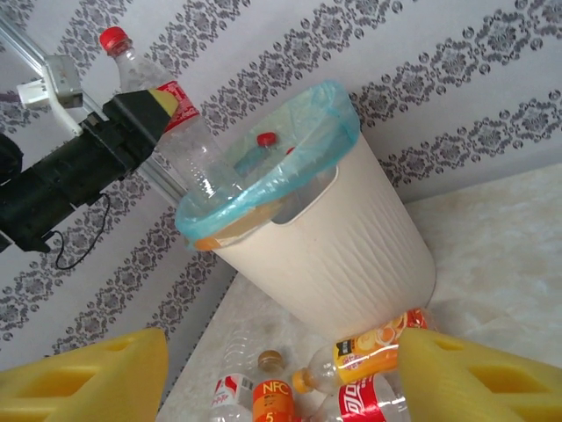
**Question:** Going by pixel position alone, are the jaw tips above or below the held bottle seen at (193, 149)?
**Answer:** below

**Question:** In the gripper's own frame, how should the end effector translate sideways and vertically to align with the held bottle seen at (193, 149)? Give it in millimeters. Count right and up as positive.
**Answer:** [-102, -35]

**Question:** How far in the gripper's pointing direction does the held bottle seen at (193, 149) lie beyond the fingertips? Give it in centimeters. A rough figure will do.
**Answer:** 33

